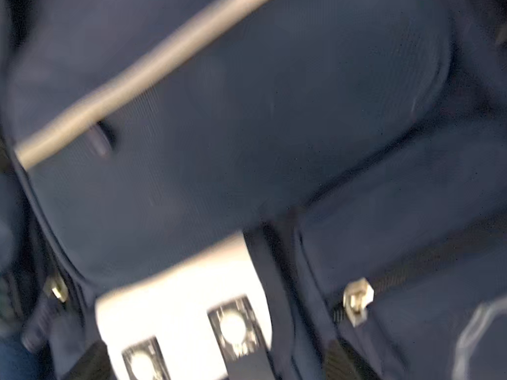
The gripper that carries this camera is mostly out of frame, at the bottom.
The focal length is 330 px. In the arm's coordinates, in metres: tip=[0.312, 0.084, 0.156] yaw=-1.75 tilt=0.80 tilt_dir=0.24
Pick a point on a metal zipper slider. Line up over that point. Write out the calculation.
Metal zipper slider: pixel (357, 300)
Spot straight below the gripper: (286, 323)
Gap right in the picture: about 0.039 m
Gap up in the picture: about 0.012 m
Picture right, in the arm's axes = (cos(yaw), sin(yaw)) = (cos(-1.75), sin(-1.75)) = (-0.178, -0.984)
Picture up, in the arm's axes = (-sin(yaw), cos(yaw)) = (0.984, -0.178)
Move = gap right * picture right + gap up * picture up = 0.039 * (-0.178, -0.984) + 0.012 * (0.984, -0.178) = (0.005, -0.041) m
New position = tip + move = (0.312, 0.084) + (0.005, -0.041) = (0.317, 0.043) m
Distance to move = sqrt(0.005^2 + (-0.041)^2) = 0.041 m
Already lined up (within 0.02 m)? 0.041 >= 0.02, so no
